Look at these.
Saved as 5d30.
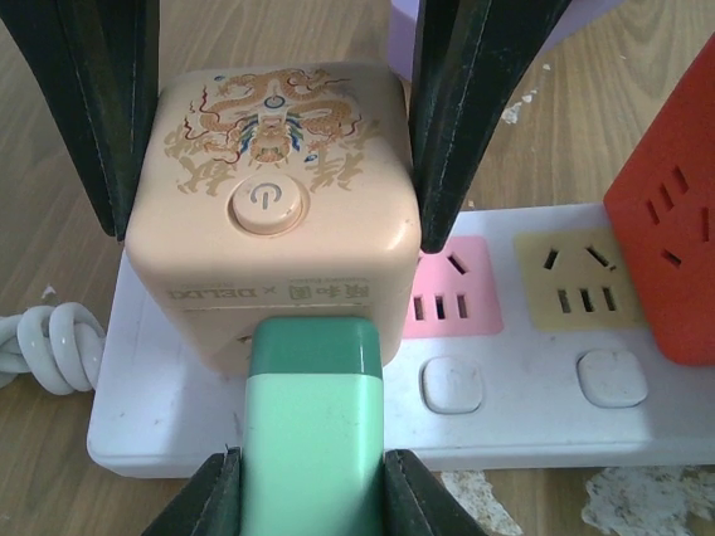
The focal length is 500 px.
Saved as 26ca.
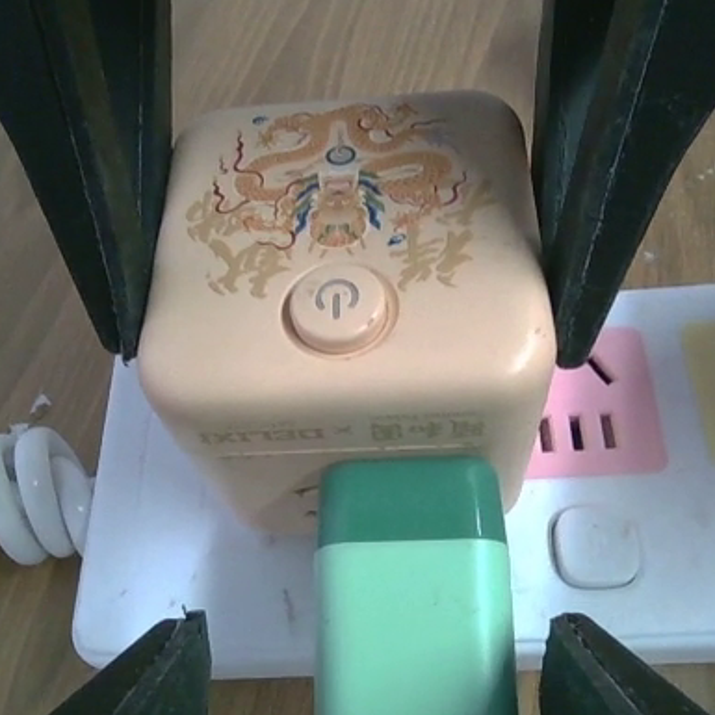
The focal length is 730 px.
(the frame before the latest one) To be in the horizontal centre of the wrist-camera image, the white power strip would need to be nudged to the left.
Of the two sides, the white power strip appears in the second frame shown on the right.
